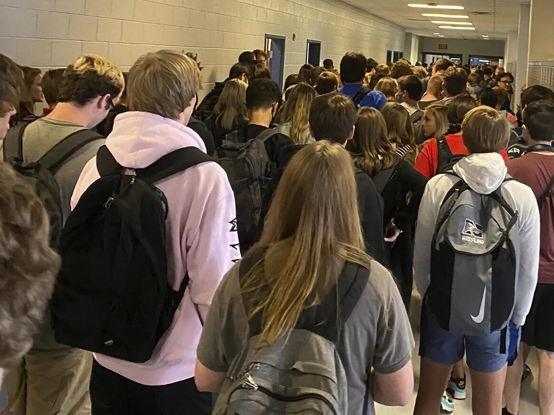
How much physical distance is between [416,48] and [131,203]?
28791 mm

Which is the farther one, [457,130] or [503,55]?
[503,55]

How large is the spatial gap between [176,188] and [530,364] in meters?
2.96

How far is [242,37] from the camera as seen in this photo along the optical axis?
8.98 m

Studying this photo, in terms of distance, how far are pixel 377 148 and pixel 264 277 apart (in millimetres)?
1670

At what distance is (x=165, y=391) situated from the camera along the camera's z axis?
174 cm

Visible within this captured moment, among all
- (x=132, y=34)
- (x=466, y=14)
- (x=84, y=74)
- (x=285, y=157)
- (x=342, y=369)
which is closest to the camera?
(x=342, y=369)

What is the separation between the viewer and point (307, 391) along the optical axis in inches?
48.4

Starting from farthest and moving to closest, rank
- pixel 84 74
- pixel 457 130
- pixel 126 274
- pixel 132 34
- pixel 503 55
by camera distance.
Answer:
pixel 503 55
pixel 132 34
pixel 457 130
pixel 84 74
pixel 126 274

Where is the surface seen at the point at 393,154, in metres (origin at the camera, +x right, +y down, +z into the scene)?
(0.55, -0.25, 2.89)

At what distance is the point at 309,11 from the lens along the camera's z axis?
12.2 m

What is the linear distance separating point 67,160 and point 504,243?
161cm

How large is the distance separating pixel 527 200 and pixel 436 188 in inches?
13.4

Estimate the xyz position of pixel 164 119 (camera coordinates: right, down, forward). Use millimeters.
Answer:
(-313, -246, 1722)

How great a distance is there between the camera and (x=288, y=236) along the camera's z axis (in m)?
1.40

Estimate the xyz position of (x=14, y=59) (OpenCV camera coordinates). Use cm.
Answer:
(-187, -105, 438)

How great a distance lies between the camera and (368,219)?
246 centimetres

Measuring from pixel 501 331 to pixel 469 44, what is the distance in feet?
101

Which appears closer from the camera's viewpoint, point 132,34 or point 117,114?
point 117,114

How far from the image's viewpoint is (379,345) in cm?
137

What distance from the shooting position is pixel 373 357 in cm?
139

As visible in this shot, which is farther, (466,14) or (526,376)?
(466,14)

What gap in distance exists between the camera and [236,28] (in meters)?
8.70
